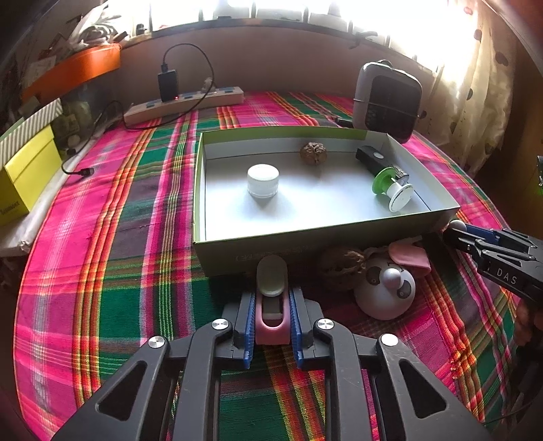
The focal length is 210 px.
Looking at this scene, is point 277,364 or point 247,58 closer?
point 277,364

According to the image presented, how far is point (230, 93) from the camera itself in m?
0.349

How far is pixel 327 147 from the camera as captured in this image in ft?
0.777

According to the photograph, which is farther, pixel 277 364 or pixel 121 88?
pixel 121 88

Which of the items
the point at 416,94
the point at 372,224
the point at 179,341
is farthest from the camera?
the point at 416,94

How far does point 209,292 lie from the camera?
0.409ft

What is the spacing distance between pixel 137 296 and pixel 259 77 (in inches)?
22.18

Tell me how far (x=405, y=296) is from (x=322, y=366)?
0.080 m

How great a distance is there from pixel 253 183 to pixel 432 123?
0.840 metres

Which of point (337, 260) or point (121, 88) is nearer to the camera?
point (337, 260)

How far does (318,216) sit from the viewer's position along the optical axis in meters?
0.170

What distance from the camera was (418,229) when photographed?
5.80 inches

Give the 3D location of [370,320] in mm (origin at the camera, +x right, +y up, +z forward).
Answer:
(64, -59, 116)

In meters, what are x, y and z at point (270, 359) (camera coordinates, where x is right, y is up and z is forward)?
(0.000, -0.072, 0.101)

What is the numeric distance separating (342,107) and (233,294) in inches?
19.21

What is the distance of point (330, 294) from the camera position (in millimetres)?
128

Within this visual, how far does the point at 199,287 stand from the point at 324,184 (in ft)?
0.483

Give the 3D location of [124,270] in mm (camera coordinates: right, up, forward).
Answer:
(-111, -30, 127)

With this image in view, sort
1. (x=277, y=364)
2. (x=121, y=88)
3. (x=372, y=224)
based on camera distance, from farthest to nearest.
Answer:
(x=121, y=88) > (x=372, y=224) > (x=277, y=364)

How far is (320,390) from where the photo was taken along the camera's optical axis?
0.089 m

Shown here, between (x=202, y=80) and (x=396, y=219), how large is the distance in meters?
0.552

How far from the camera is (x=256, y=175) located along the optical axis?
0.169 m

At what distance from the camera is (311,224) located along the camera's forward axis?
0.538 feet
